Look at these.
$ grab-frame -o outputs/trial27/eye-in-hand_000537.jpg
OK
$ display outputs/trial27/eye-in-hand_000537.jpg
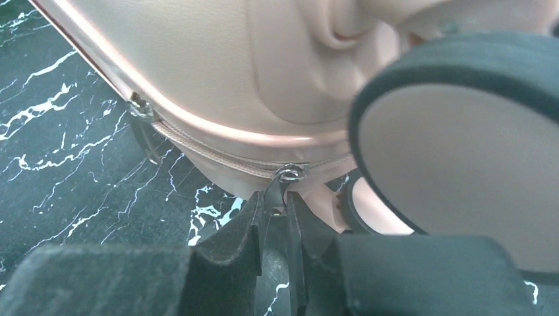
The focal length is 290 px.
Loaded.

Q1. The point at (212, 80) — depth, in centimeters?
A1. 8.7

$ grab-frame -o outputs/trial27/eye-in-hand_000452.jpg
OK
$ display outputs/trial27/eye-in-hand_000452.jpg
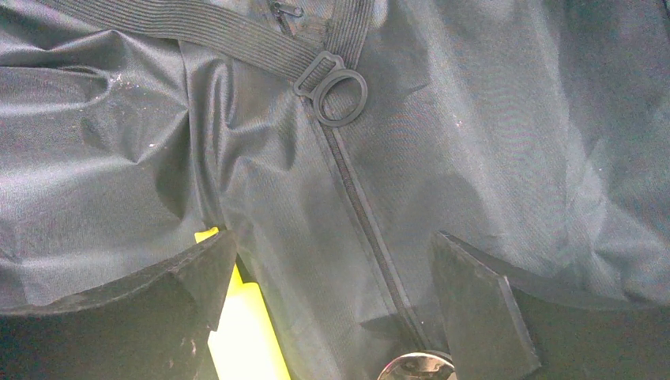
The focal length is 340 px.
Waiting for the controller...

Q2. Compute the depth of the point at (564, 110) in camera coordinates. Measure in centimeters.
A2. 18.9

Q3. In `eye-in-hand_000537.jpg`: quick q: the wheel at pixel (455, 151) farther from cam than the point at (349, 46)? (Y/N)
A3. N

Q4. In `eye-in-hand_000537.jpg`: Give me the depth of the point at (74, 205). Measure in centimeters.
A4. 23.3

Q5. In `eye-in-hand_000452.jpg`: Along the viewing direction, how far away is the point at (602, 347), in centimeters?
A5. 5.4

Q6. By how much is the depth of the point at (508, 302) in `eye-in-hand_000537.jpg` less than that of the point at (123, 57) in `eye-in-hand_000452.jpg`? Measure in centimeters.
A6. 15.7

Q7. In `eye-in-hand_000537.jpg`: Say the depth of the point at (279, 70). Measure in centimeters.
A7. 7.5

